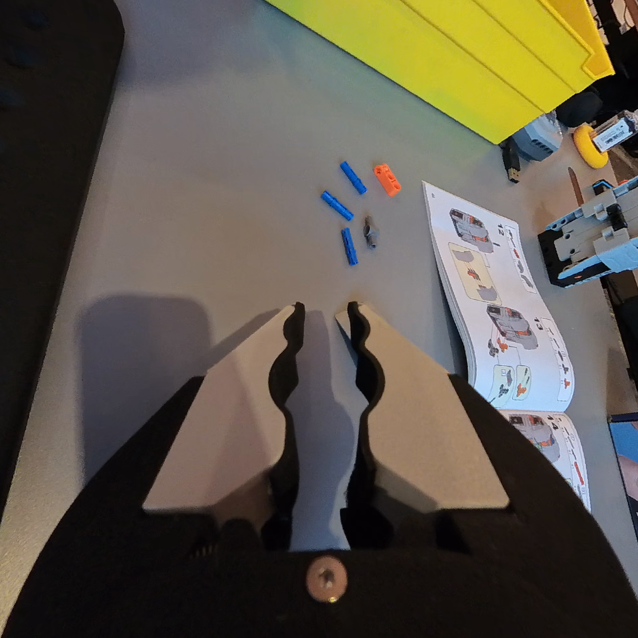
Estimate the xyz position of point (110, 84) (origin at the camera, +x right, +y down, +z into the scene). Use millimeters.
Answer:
(-94, -106, 169)

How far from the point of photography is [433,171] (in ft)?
0.978

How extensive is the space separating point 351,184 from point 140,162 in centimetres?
12.8

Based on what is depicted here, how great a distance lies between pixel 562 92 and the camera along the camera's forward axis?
31.1cm

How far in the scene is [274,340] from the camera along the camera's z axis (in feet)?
0.358

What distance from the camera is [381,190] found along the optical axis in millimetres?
256

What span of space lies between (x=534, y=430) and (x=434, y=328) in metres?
0.105

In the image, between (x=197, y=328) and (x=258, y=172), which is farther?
(x=258, y=172)

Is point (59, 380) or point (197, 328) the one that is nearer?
point (59, 380)

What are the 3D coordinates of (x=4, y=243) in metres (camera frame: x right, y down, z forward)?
(-0.101, -0.024, 0.118)

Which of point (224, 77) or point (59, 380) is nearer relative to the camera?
point (59, 380)

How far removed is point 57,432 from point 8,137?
0.342 ft

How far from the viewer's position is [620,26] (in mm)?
1664

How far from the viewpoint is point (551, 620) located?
0.043m

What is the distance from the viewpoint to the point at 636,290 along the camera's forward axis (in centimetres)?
45.7

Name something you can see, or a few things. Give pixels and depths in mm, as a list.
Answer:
- grey table [209, 190]: 186 mm
- open booklet [501, 303]: 266 mm
- orange connector [386, 179]: 253 mm

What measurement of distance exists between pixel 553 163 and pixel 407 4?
1.014ft

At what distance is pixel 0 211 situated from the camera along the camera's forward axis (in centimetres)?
12.1
